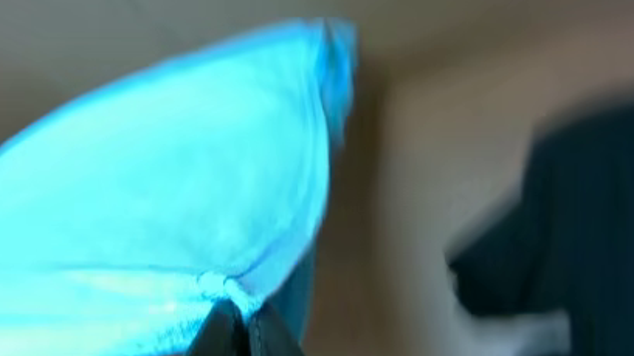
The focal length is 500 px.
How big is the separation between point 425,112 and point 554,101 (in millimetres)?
130

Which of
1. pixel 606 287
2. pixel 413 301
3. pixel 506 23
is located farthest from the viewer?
pixel 506 23

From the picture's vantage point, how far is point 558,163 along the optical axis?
20.85 inches

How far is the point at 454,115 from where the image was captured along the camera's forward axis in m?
0.595

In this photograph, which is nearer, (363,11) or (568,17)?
(363,11)

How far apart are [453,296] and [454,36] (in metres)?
0.288

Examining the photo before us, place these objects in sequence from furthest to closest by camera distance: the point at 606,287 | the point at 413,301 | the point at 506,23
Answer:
the point at 506,23 → the point at 413,301 → the point at 606,287

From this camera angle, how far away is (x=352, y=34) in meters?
0.559

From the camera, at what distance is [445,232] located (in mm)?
542

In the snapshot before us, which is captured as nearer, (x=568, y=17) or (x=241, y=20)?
(x=241, y=20)

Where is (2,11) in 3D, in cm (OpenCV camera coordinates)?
(-30.4, -16.1, 43.9)

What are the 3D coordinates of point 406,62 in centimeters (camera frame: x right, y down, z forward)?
(10.7, -14.1, 62.3)

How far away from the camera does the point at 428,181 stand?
573mm

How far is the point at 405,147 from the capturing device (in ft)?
1.967

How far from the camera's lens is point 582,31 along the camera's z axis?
0.585 metres

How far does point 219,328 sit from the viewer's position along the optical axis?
0.079m

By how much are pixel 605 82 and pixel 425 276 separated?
271mm

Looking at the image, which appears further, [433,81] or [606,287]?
[433,81]

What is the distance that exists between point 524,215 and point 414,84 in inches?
7.99

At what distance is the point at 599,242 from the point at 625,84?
17.2 centimetres

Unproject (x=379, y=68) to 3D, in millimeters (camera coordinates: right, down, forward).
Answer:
(74, -134, 624)

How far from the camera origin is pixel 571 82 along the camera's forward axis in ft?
1.852

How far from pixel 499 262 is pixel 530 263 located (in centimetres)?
2.6
